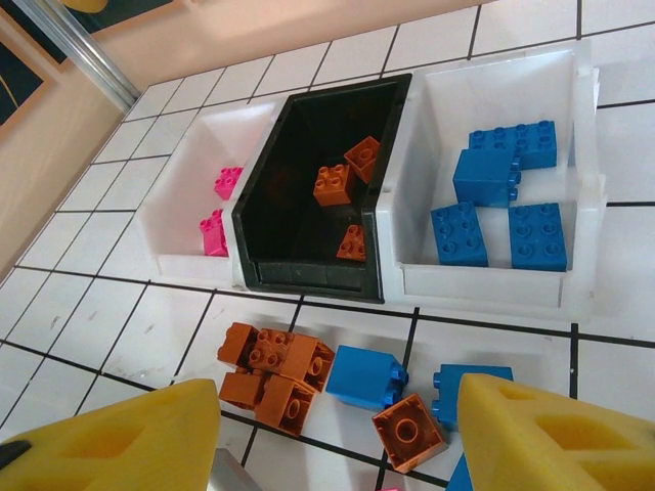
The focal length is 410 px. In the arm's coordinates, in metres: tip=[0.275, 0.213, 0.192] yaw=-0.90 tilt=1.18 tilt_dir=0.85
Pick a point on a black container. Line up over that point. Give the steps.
Black container: at (307, 271)
Where the gripper would land: below the image
Gap right in the image: about -0.078 m
Gap up in the image: about 0.146 m
Image right, in the arm's axes = (cos(yaw), sin(yaw)) = (cos(-0.90), sin(-0.90)) = (0.622, -0.783)
Image up, in the arm's axes = (-sin(yaw), cos(yaw)) = (0.783, 0.622)
Move = gap right * image right + gap up * image up = -0.078 * (0.622, -0.783) + 0.146 * (0.783, 0.622) = (0.066, 0.152) m
Goal = tip + move = (0.275, 0.213) + (0.066, 0.152) = (0.341, 0.365) m
Length of the move = sqrt(0.066^2 + 0.152^2) = 0.166 m
Already lined up (within 0.02 m)? 0.166 >= 0.02, so no
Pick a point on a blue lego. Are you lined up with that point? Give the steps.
Blue lego: at (366, 377)
Where the gripper would land: below the image
Gap right in the image: about -0.041 m
Gap up in the image: about 0.064 m
Image right, in the arm's axes = (cos(yaw), sin(yaw)) = (cos(-0.90), sin(-0.90)) = (0.622, -0.783)
Image up, in the arm's axes = (-sin(yaw), cos(yaw)) = (0.783, 0.622)
Move = gap right * image right + gap up * image up = -0.041 * (0.622, -0.783) + 0.064 * (0.783, 0.622) = (0.025, 0.072) m
Goal = tip + move = (0.275, 0.213) + (0.025, 0.072) = (0.300, 0.285) m
Length of the move = sqrt(0.025^2 + 0.072^2) = 0.076 m
Lined up (within 0.02 m)? 0.076 >= 0.02, so no
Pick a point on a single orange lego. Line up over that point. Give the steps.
Single orange lego: at (408, 432)
Where the gripper would land: below the image
Gap right in the image: about -0.023 m
Gap up in the image: about 0.032 m
Image right, in the arm's axes = (cos(yaw), sin(yaw)) = (cos(-0.90), sin(-0.90)) = (0.622, -0.783)
Image up, in the arm's axes = (-sin(yaw), cos(yaw)) = (0.783, 0.622)
Move = gap right * image right + gap up * image up = -0.023 * (0.622, -0.783) + 0.032 * (0.783, 0.622) = (0.011, 0.038) m
Goal = tip + move = (0.275, 0.213) + (0.011, 0.038) = (0.286, 0.251) m
Length of the move = sqrt(0.011^2 + 0.038^2) = 0.040 m
Already lined up (within 0.02 m)? 0.040 >= 0.02, so no
